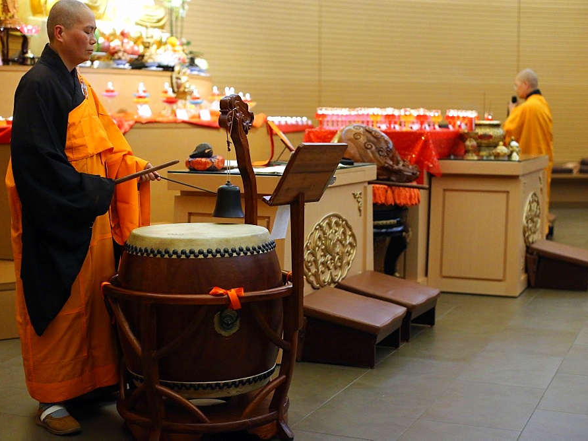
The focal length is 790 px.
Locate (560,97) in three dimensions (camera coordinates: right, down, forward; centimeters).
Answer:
(356, -164, 1060)

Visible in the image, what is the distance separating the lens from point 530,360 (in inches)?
145

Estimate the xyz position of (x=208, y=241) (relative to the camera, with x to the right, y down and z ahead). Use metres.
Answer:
(-0.26, 0.07, 2.44)

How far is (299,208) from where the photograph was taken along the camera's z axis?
8.68 feet

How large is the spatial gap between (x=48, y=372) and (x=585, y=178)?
28.8ft

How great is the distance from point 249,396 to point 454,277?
2.80 m

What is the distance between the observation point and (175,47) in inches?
293

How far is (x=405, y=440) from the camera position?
8.92 ft

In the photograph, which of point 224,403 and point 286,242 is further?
point 286,242

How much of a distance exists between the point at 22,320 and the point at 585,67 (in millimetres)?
9518

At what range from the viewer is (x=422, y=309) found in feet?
13.5

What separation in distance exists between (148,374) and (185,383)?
0.40 feet

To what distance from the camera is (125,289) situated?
2506 millimetres

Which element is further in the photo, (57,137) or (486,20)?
(486,20)

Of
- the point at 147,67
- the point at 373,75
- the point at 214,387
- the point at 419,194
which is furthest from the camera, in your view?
the point at 373,75

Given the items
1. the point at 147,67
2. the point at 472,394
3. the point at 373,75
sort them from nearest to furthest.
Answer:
the point at 472,394 < the point at 147,67 < the point at 373,75

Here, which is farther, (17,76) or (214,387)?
(17,76)

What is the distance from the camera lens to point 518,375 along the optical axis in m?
3.47

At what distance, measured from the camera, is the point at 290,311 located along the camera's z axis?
2.64 m

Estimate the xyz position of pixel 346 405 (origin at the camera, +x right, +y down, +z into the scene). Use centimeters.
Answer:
(20, 72, 309)

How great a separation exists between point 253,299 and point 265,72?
7737 mm

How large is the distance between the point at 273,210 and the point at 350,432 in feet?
3.59

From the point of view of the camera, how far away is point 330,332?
364 cm
